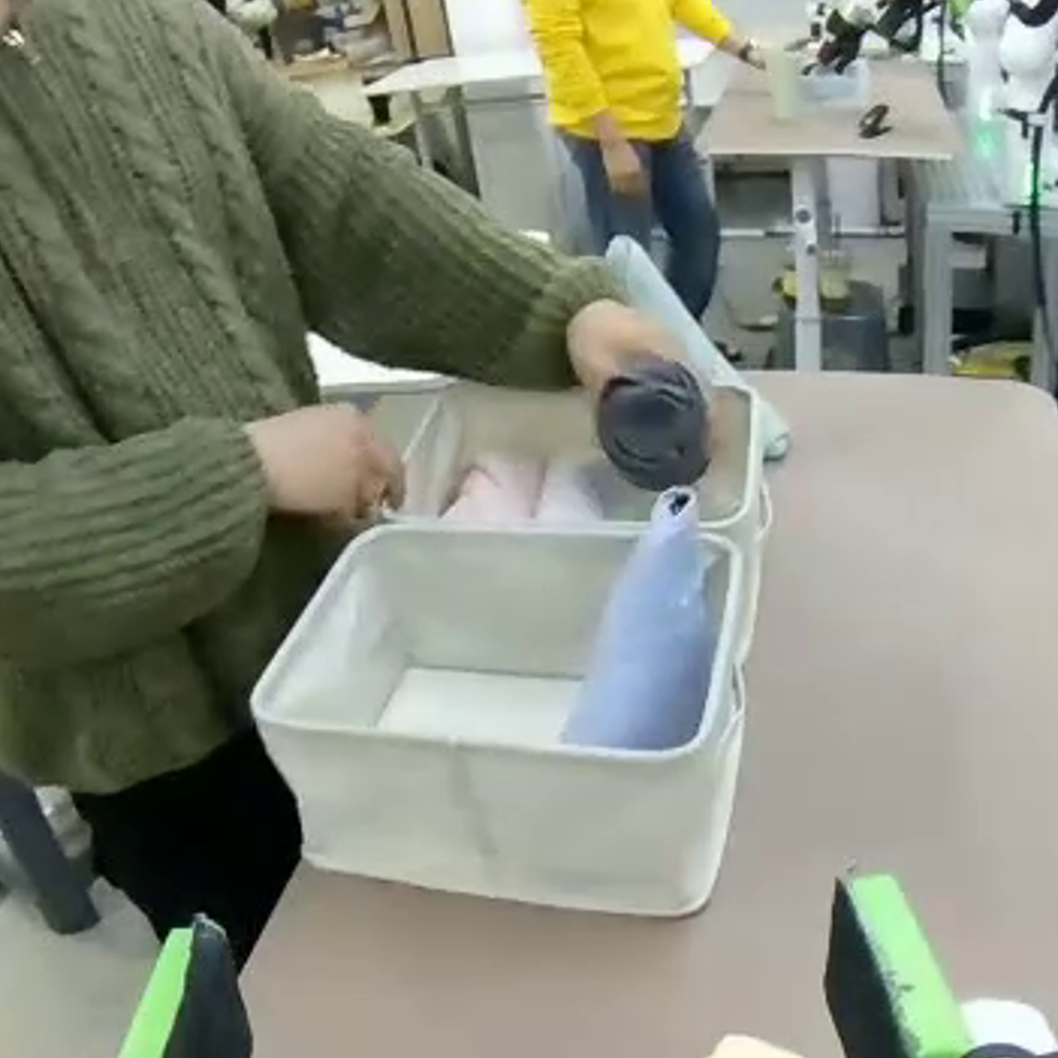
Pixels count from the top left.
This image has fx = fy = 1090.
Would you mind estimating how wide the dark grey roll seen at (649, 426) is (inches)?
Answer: 3.6
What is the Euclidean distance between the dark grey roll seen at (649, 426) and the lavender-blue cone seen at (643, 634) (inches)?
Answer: 9.3
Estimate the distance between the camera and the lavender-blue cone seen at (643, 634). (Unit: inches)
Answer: 26.1
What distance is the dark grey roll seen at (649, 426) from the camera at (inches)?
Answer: 32.7
